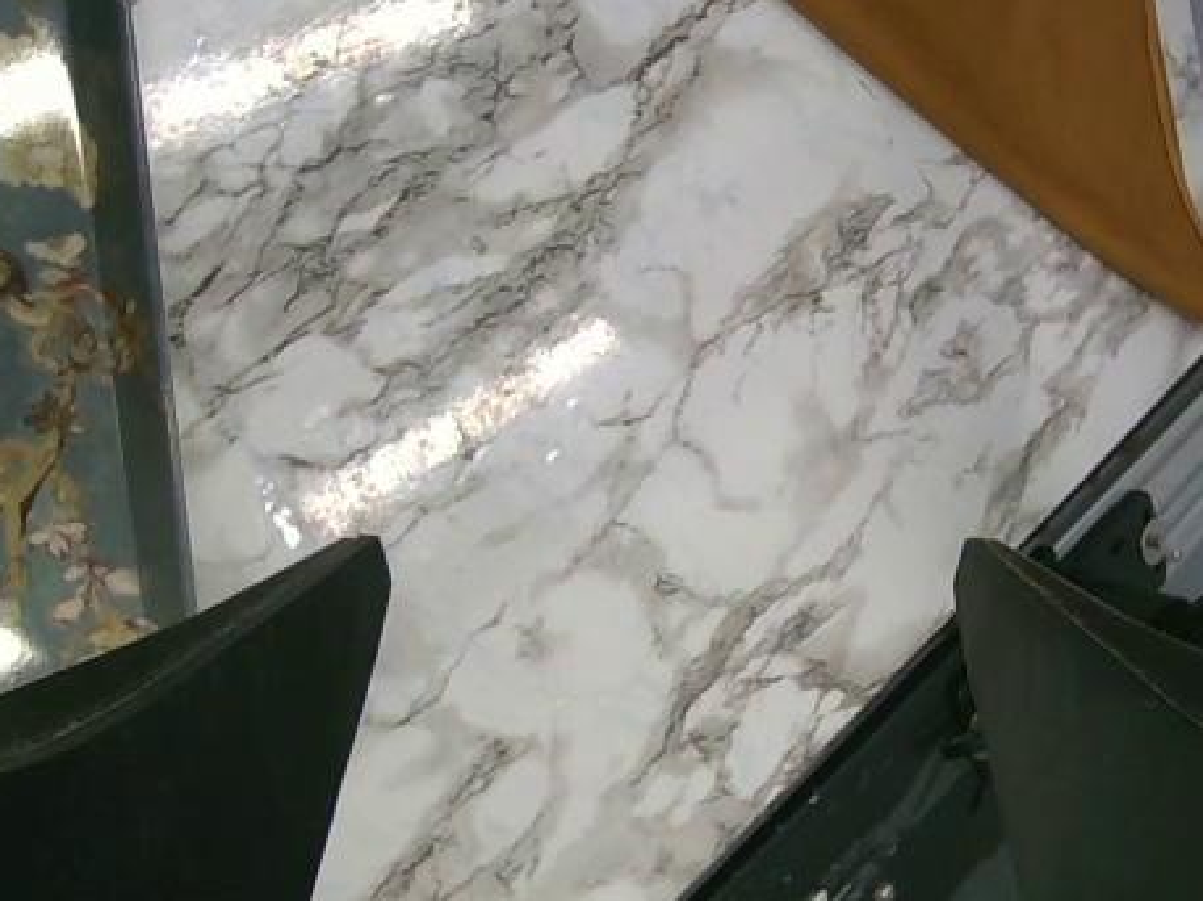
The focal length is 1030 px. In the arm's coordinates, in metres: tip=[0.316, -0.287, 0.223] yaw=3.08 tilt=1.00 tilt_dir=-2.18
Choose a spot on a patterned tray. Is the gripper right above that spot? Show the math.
Patterned tray: at (24, 516)
Going straight down, the gripper lands at: (263, 456)
Offset right in the picture: about -0.061 m
Offset up in the picture: about -0.012 m
Picture right, in the arm's axes = (cos(yaw), sin(yaw)) = (cos(3.08), sin(3.08)) = (-0.998, 0.062)
Picture up, in the arm's axes = (-sin(yaw), cos(yaw)) = (-0.062, -0.998)
Move = offset right * picture right + offset up * picture up = -0.061 * (-0.998, 0.062) + (-0.012) * (-0.062, -0.998) = (0.062, 0.008) m
New position = tip + move = (0.316, -0.287) + (0.062, 0.008) = (0.378, -0.279) m
Length of the move = sqrt(0.062^2 + 0.008^2) = 0.063 m
Lined up (within 0.02 m)? 0.063 >= 0.02, so no
